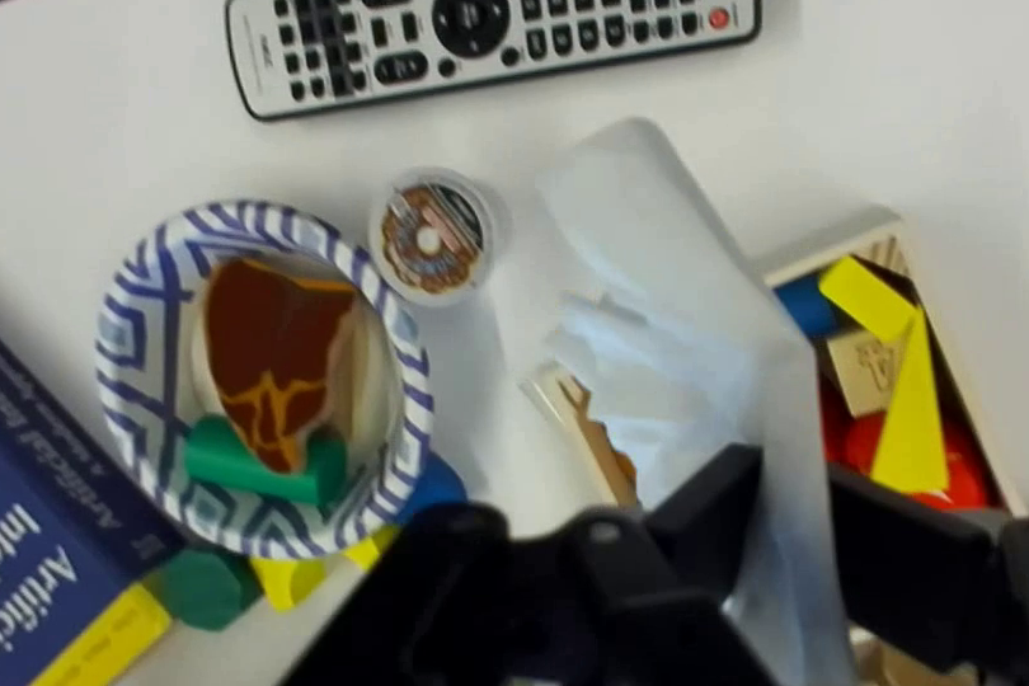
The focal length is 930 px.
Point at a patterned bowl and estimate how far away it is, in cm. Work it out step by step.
Location: (273, 529)
Endpoints: (162, 223), (362, 539)
Size in the image = sqrt((362 - 162)**2 + (539 - 223)**2) = 374 px
Real size ~ 14.8 cm
Distance from the camera = focal length * real size / size in the image = 930 * 14.8 / 374 = 36.8 cm
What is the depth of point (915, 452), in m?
0.296
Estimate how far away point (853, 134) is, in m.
0.343
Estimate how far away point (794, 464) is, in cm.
14.7
